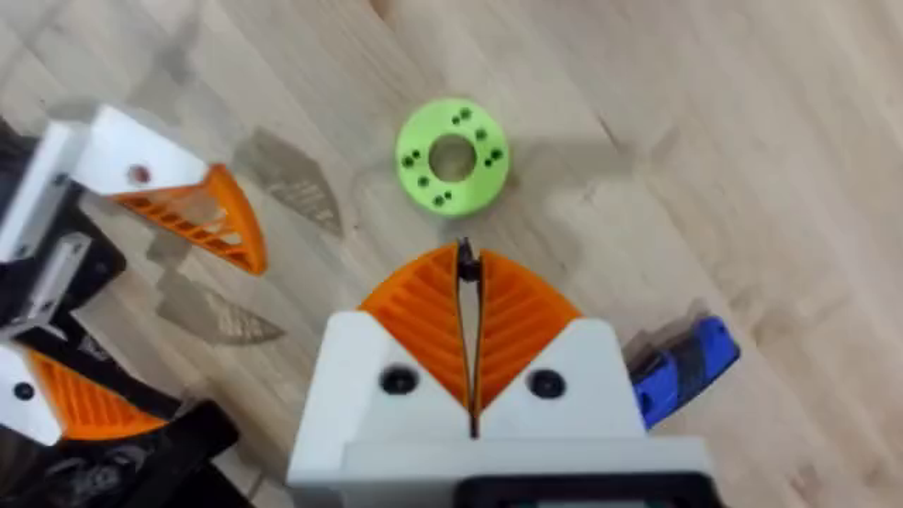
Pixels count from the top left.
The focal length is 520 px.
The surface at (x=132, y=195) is 0.174 metres above the tabletop.
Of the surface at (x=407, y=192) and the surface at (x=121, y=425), the surface at (x=407, y=192) is lower.
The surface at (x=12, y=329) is 0.177 metres above the tabletop.
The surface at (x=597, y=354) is 0.334 metres above the tabletop.
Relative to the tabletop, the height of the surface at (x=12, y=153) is 0.187 metres.
